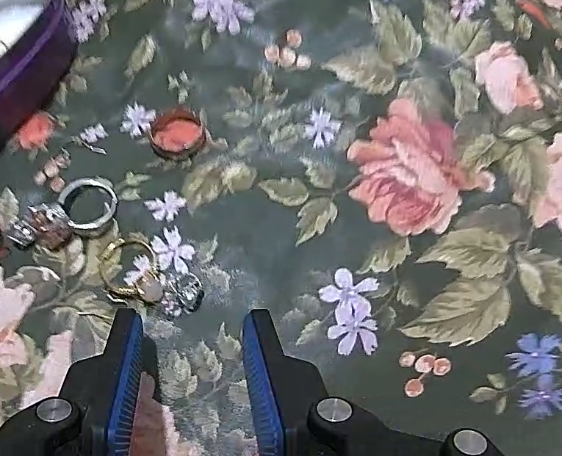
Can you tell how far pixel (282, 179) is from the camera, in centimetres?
16.4 centimetres
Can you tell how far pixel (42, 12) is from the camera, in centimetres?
15.5 centimetres
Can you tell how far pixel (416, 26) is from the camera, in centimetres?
18.0 centimetres
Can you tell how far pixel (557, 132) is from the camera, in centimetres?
15.2 centimetres
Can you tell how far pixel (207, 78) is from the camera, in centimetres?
17.7 centimetres
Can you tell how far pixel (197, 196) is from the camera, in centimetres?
15.6 centimetres
